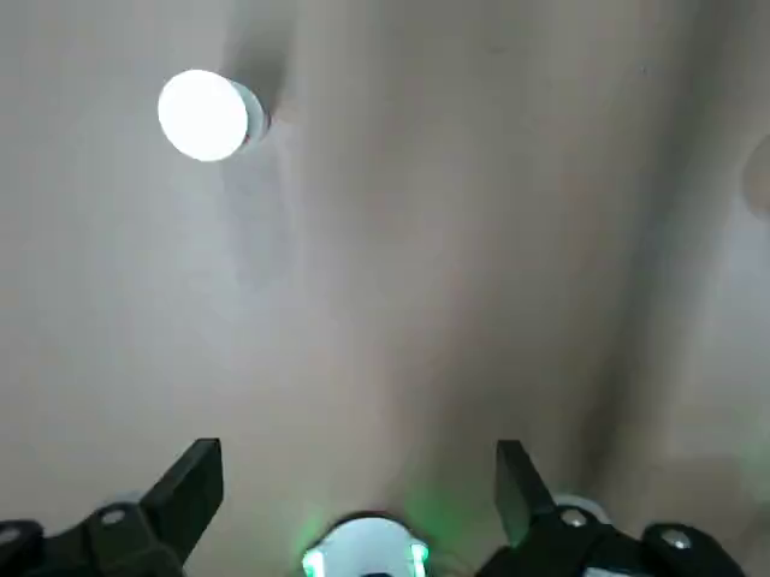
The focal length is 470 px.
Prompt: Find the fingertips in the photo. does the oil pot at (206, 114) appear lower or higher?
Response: higher

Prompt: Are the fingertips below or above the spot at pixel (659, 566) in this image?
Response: above

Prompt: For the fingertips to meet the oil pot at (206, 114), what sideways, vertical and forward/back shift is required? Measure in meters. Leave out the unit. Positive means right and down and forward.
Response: [-0.120, -0.153, +0.184]

